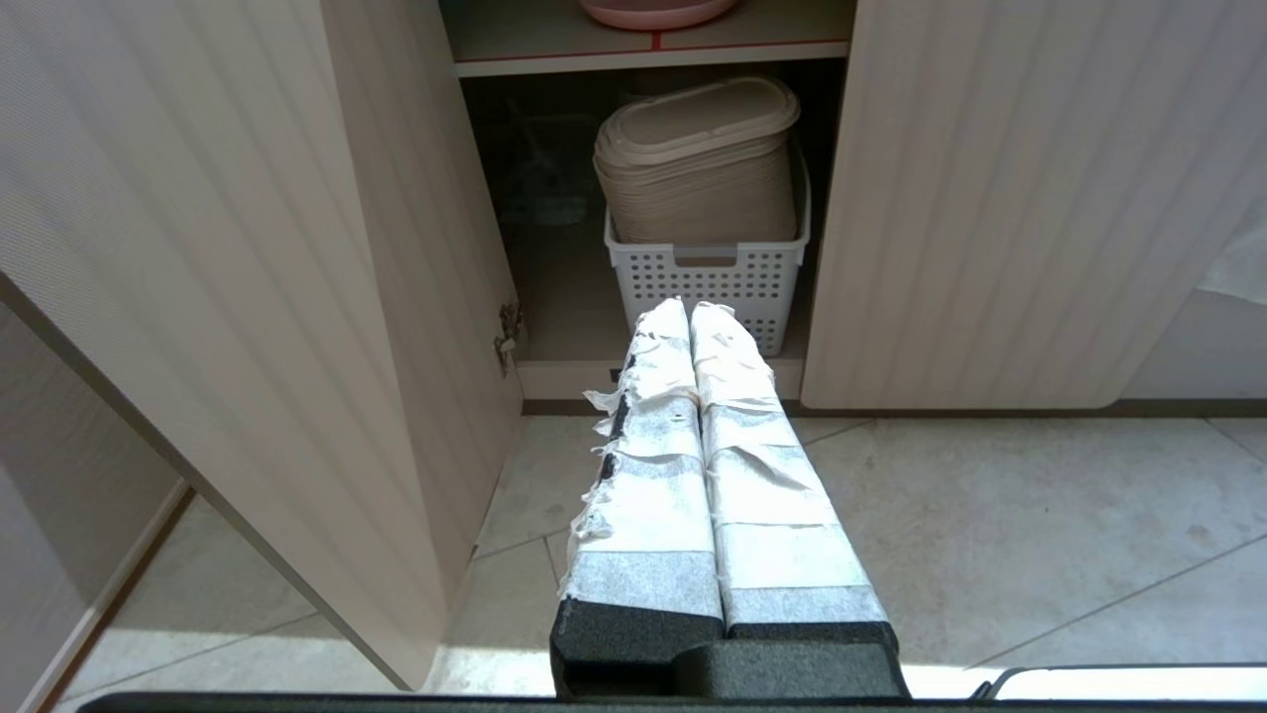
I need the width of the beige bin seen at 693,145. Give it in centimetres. 23.2 cm
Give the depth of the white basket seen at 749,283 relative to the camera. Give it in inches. 32.8 in
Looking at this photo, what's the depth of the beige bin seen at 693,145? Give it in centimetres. 73.6 cm
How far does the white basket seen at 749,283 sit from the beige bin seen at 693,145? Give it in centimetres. 19.4 cm
